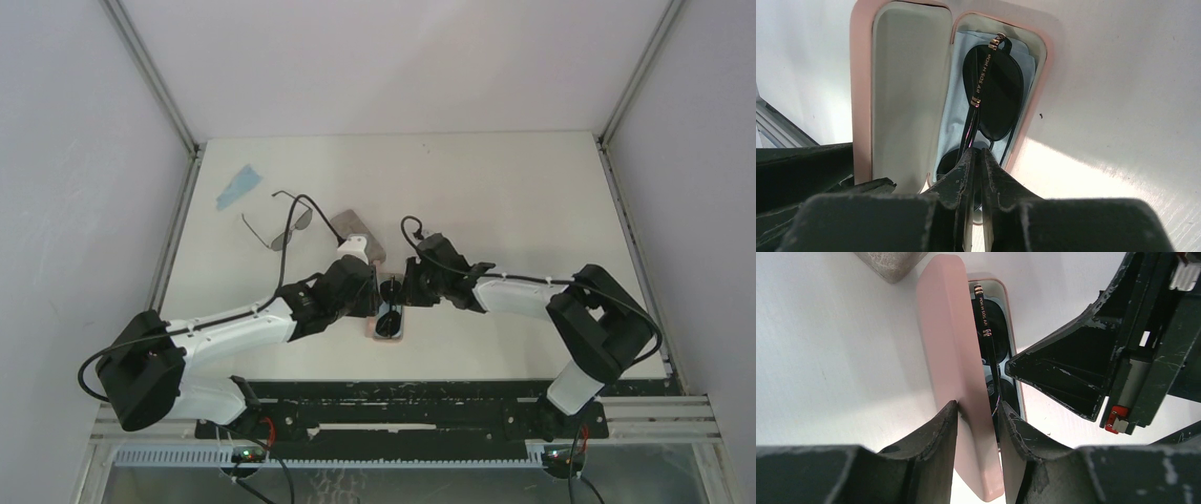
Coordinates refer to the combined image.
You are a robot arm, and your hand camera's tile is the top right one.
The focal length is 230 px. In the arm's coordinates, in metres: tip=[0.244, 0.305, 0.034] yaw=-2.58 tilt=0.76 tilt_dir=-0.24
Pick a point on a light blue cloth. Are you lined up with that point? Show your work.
Light blue cloth: at (958, 100)
Where the gripper would land if it went straight down: (989, 143)
Offset right in the image ≈ -0.032 m
Offset up in the image ≈ 0.026 m
Image right, in the arm's axes = (cos(yaw), sin(yaw)) = (cos(-2.58), sin(-2.58)) = (-0.846, -0.533)
Image up, in the arm's axes = (-sin(yaw), cos(yaw)) = (0.533, -0.846)
Move = offset right × image right + offset up × image up = -0.032 × (-0.846, -0.533) + 0.026 × (0.533, -0.846) = (0.041, -0.005) m
New position = tip + move = (0.244, 0.305) + (0.041, -0.005) = (0.285, 0.300) m
Length of the move = √(0.041² + (-0.005)²) = 0.041 m
Lined up (within 0.02 m)? 0.041 ≥ 0.02, so no
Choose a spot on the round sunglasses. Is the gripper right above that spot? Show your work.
Round sunglasses: at (992, 89)
Where the gripper would land if it went straight down: (989, 143)
Offset right in the image ≈ 0.003 m
Offset up in the image ≈ 0.040 m
Image right, in the arm's axes = (cos(yaw), sin(yaw)) = (cos(-2.58), sin(-2.58)) = (-0.846, -0.533)
Image up, in the arm's axes = (-sin(yaw), cos(yaw)) = (0.533, -0.846)
Move = offset right × image right + offset up × image up = 0.003 × (-0.846, -0.533) + 0.040 × (0.533, -0.846) = (0.019, -0.035) m
New position = tip + move = (0.244, 0.305) + (0.019, -0.035) = (0.263, 0.270) m
Length of the move = √(0.019² + (-0.035)²) = 0.040 m
Lined up (within 0.02 m)? 0.040 ≥ 0.02, so no
